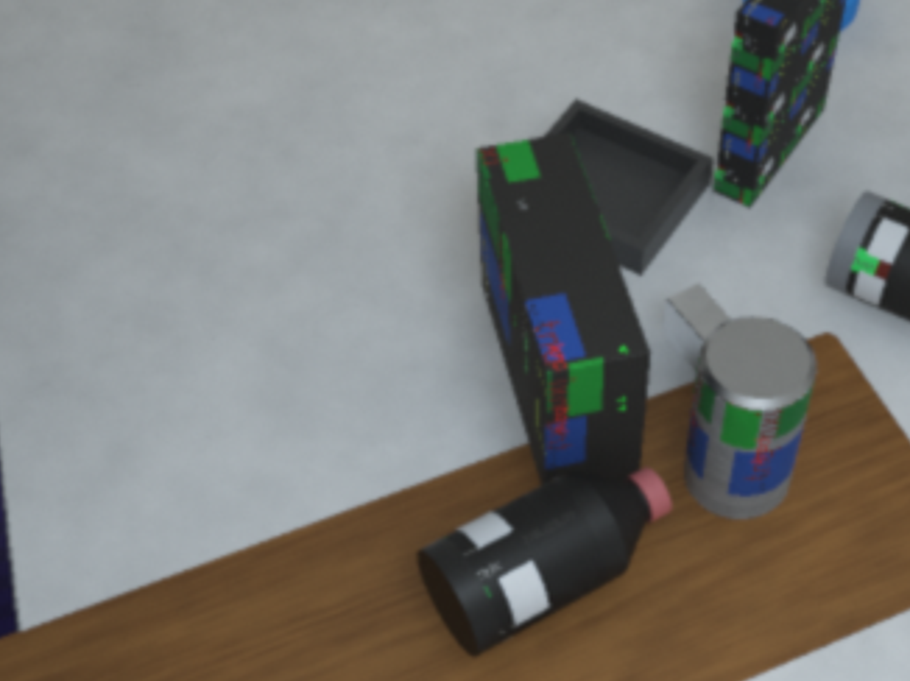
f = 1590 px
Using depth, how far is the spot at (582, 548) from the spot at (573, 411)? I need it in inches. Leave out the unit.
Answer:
3.1
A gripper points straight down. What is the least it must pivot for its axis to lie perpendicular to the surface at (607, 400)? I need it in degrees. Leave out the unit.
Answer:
90
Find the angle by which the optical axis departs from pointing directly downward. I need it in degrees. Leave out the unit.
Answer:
38
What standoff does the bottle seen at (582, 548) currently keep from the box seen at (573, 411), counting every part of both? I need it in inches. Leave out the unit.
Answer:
0.4
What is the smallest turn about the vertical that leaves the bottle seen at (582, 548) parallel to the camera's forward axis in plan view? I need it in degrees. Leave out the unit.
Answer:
63
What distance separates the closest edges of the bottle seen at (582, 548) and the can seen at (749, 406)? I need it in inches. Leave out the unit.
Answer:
1.1
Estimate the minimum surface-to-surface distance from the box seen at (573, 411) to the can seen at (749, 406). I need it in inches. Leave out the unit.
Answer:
1.1
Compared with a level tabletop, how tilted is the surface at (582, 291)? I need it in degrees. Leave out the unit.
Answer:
0
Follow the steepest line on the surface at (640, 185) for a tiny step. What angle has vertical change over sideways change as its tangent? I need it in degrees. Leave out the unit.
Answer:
0
